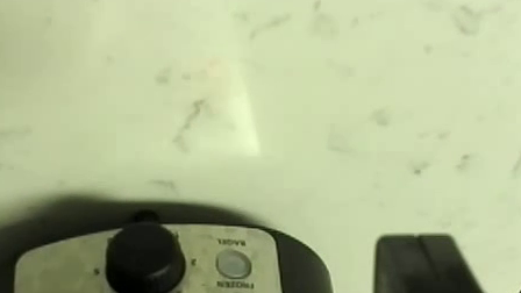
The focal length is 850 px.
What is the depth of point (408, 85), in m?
0.317
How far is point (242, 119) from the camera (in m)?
0.319
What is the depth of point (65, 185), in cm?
33.4
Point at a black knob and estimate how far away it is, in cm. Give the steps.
Pixel: (143, 252)
Opposite edges: (106, 261), (184, 261)
Span in pixels = 184 - 106 = 78 px
Actual span ~ 2.8 cm
Distance = focal length * actual span / span in pixels = 850 * 2.8 / 78 = 30.5 cm
